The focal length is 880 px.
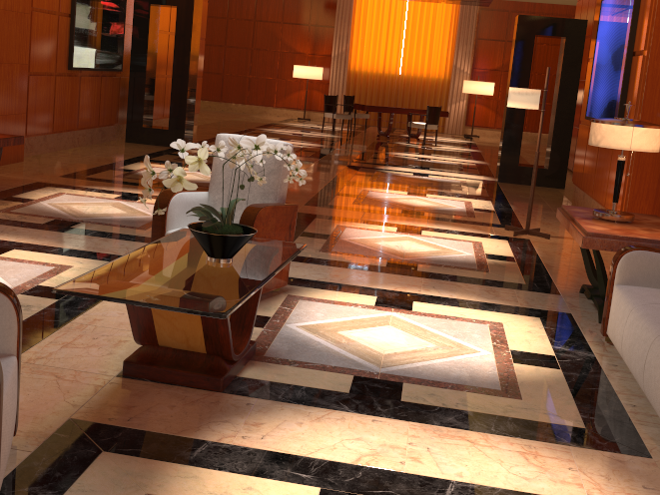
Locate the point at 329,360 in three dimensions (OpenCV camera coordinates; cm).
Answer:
(-1, 57, 449)

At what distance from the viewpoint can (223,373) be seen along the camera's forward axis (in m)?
3.95

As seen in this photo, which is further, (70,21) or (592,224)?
(70,21)

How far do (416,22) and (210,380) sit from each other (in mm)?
21698

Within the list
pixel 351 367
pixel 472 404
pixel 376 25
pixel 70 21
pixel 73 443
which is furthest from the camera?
pixel 376 25

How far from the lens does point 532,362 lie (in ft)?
15.8

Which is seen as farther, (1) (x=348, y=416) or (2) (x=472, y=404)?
(2) (x=472, y=404)

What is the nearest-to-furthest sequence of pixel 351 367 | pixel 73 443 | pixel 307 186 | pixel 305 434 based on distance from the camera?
pixel 73 443 → pixel 305 434 → pixel 351 367 → pixel 307 186

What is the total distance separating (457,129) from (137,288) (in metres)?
21.8

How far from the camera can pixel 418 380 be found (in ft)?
14.2

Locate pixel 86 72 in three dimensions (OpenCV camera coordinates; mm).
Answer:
(-3541, -2545, 12577)

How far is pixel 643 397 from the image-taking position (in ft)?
14.6

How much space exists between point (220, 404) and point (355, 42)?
21.8 meters

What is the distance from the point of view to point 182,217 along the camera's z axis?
5602mm

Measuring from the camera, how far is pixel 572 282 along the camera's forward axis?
691 centimetres

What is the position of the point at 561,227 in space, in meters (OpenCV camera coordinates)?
(2.48, -0.23, 9.67)

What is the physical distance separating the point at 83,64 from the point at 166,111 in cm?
434

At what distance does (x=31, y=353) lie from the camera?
4122 millimetres

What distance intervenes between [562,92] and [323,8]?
1284cm

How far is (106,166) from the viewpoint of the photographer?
10989 mm

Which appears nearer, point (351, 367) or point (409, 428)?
point (409, 428)

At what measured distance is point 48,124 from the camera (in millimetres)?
11552

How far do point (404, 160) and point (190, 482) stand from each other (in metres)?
12.9
